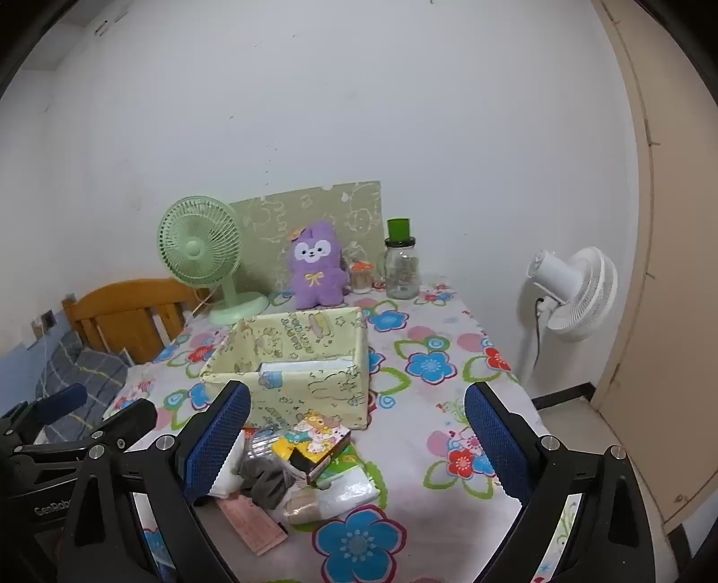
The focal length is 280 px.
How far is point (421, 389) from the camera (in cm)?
37.3
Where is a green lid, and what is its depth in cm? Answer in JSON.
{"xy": [397, 227], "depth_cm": 59.4}
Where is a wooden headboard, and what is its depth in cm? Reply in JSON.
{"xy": [128, 298], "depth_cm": 76.6}
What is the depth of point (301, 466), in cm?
22.3
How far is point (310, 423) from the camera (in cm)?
26.9
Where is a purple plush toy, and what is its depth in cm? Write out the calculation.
Location: (320, 280)
Edges: (289, 267), (339, 262)
Size in pixels = sqrt((339 - 289)^2 + (267 - 262)^2) = 50 px
True size: about 12.6 cm
Distance = focal length * true size / size in pixels = 280 * 12.6 / 50 = 70.6 cm
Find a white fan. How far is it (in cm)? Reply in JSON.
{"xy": [579, 286], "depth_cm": 56.6}
